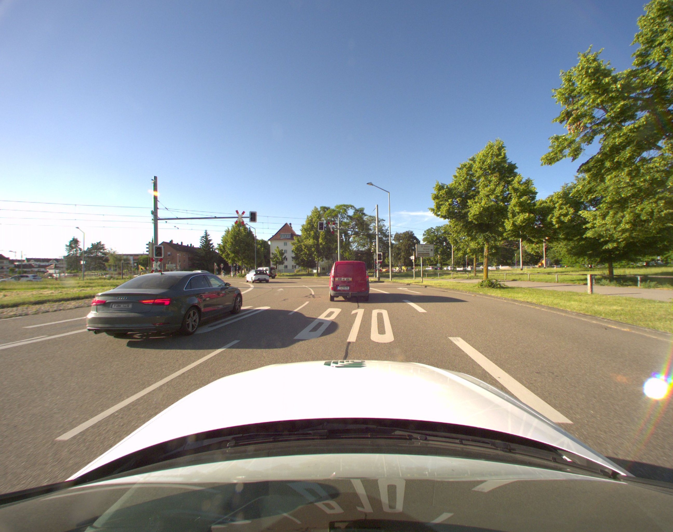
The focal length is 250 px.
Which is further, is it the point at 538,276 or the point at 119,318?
the point at 538,276

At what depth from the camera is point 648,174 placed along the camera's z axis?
22.7 feet

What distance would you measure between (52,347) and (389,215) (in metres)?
25.7

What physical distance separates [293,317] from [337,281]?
129 inches

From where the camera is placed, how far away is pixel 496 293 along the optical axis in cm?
1266

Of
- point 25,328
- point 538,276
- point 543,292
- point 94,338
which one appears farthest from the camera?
point 538,276

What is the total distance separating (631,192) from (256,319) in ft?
41.9

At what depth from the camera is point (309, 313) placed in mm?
8162

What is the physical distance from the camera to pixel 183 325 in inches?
210

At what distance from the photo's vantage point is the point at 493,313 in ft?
26.3

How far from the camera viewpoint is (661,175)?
674 cm

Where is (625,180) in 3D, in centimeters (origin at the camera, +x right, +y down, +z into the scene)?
(816, -237, 723)

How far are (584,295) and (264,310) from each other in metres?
13.7

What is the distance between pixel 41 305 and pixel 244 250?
1626 inches

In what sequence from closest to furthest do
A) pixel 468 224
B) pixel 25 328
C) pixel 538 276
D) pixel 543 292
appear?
pixel 25 328 → pixel 543 292 → pixel 468 224 → pixel 538 276

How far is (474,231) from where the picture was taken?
57.1ft

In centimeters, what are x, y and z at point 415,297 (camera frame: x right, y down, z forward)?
(352, 157, 1201)

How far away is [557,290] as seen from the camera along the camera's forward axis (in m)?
13.4

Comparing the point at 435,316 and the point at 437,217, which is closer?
the point at 435,316

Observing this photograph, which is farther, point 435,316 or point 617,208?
point 617,208

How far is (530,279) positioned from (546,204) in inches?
353

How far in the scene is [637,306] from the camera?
26.2 ft

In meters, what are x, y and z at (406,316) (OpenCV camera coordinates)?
(1.97, 1.55, 7.57)
